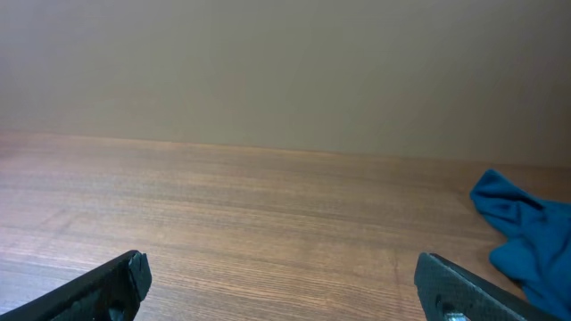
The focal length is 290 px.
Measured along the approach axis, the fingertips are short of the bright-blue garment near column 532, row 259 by 16.9 cm.
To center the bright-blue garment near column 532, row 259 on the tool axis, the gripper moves 27.1 cm right and 15.7 cm down.
